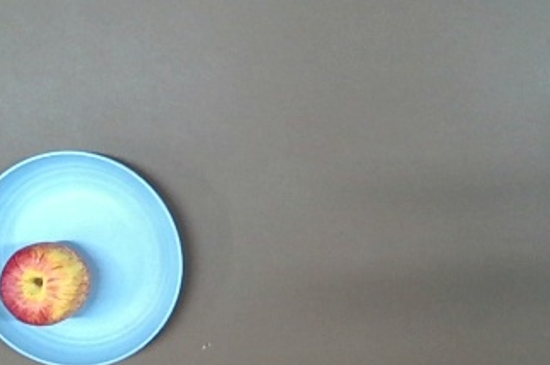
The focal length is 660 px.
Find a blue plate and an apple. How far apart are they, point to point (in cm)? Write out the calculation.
Blue plate: pixel (82, 200), depth ≈ 60.4 cm
Apple: pixel (45, 277), depth ≈ 55.5 cm
Offset in the image plane ≈ 6.9 cm
Depth offset = 60.4 - 55.5 = 4.9 cm
Total distance = sqrt(offset in the image plane^2 + depth offset^2) = sqrt(6.9^2 + 4.9^2) = 8.5 cm
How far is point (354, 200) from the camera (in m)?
0.599
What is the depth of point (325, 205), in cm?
60.0
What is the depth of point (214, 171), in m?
0.600
